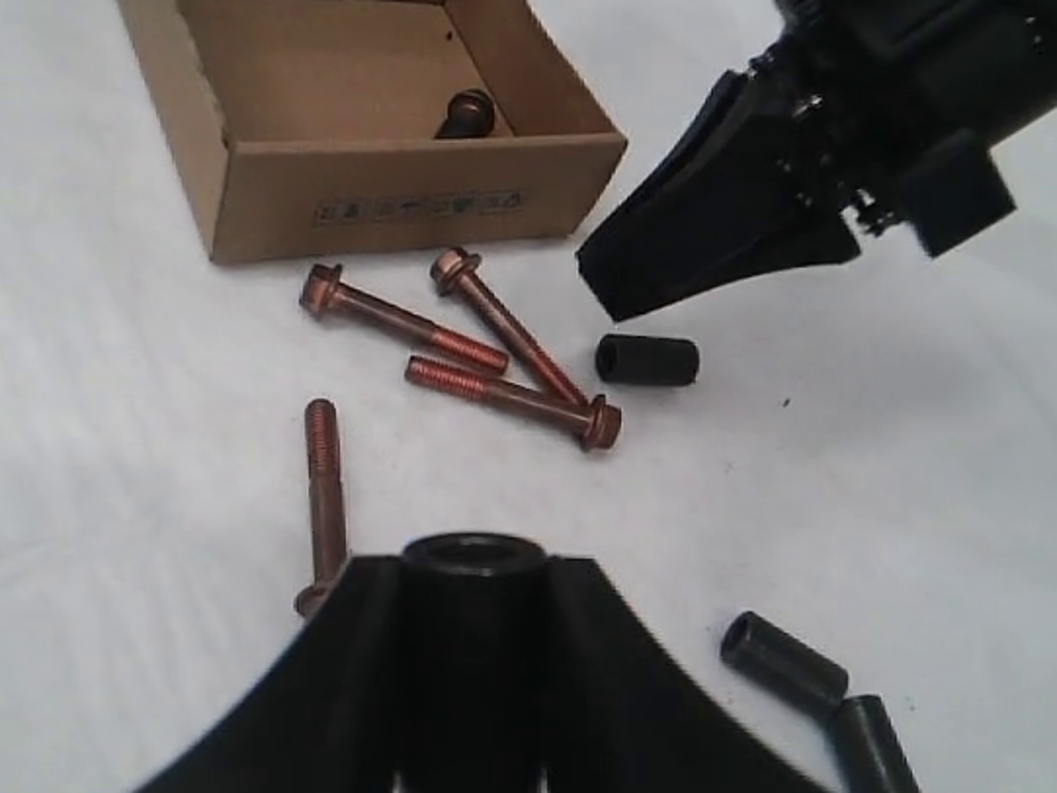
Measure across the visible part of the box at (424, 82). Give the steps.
Real size ≈ 16.0 cm
Edges: (155, 104), (577, 71)
Size in the image = √((577 − 155)² + (104 − 71)²) = 423 px
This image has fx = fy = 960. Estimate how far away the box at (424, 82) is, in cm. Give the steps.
Distance = focal length × real size / size in the image = 960 × 16.0 / 423 = 36.3 cm
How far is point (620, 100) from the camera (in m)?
0.457
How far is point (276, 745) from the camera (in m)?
0.076
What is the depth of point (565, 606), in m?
0.101
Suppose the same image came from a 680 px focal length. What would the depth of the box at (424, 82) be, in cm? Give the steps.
Distance = focal length × real size / size in the image = 680 × 16.0 / 423 = 25.7 cm
